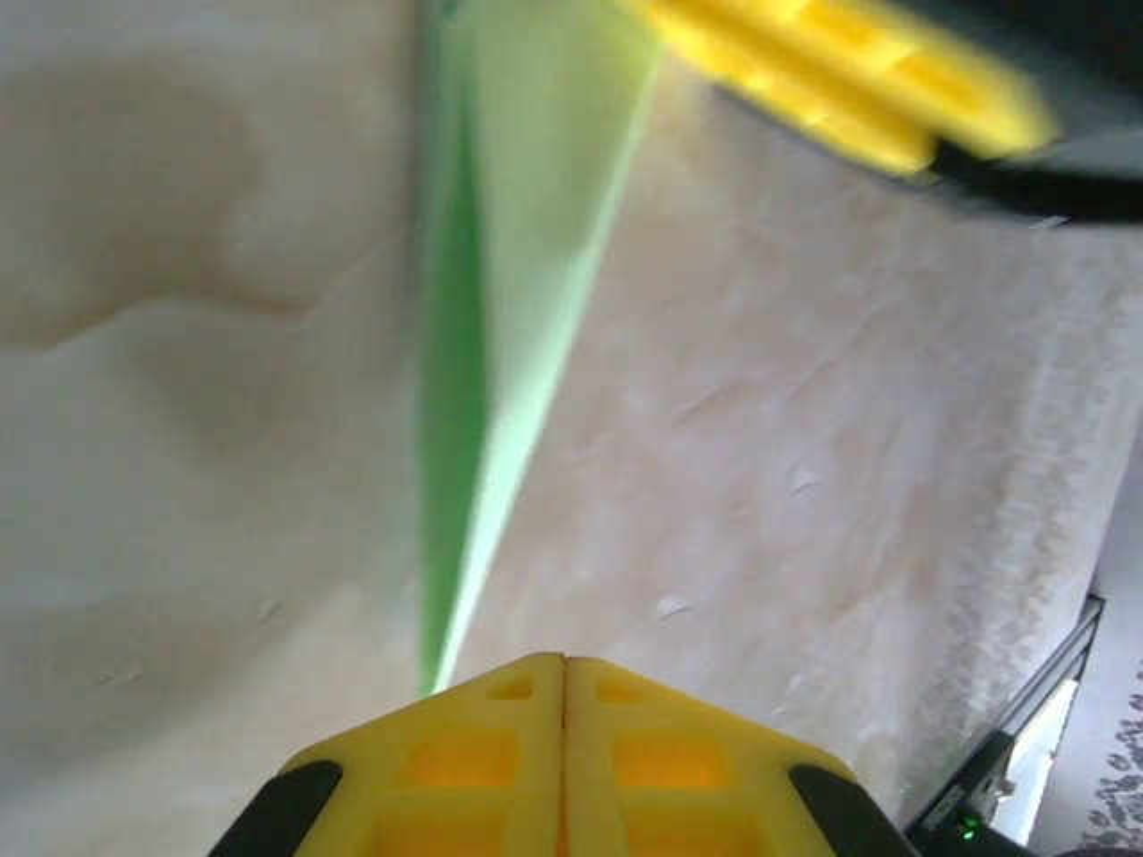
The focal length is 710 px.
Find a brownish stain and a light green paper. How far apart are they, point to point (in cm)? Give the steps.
Brownish stain: pixel (129, 161), depth ≈ 7.1 cm
Light green paper: pixel (538, 81), depth ≈ 10.0 cm
Offset across the image ≈ 4.7 cm
Depth offset = 10.0 - 7.1 = 2.9 cm
Distance = √(offset across the image² + depth offset²) = √(4.7² + 2.9²) = 5.5 cm
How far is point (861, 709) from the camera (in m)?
0.258
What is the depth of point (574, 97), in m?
0.105
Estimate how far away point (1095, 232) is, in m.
0.294
